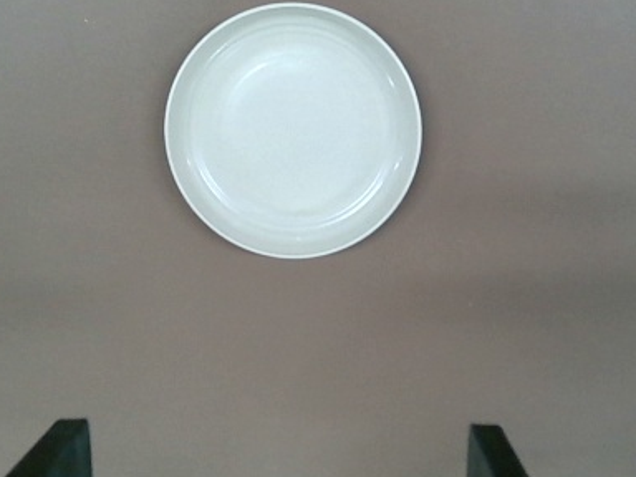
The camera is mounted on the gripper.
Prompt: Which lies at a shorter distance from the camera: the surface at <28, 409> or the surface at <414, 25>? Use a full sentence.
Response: Of the surface at <28, 409> and the surface at <414, 25>, the one in front from the camera's view is the surface at <414, 25>.

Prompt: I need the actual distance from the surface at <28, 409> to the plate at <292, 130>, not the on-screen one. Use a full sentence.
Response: As the crow flies, the surface at <28, 409> to the plate at <292, 130> is 0.349 metres.

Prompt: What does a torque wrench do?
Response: It tightens a bolt or nut to a set torque.

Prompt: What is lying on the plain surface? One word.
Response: Plate

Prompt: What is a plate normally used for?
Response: Serving food

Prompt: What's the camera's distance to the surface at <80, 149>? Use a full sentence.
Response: The estimated depth of the surface at <80, 149> from the camera is 0.519 metres.

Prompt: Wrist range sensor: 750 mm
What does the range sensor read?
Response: The range sensor reads 750 mm.

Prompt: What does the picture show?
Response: A round, pale plate sits on a plain grey-brown surface, with two dark gripper tips at the bottom edge.

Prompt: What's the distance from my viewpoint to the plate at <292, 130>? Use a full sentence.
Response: The plate at <292, 130> is at a depth of 0.508 metres.

